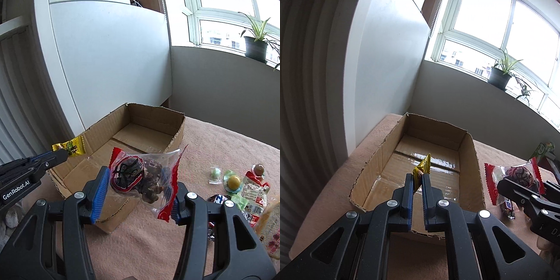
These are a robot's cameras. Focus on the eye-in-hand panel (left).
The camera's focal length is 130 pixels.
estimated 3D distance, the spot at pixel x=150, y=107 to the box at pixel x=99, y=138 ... 14.2 centimeters
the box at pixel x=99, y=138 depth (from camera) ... 29.6 centimeters
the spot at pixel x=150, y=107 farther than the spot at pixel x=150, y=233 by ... 15.2 centimeters
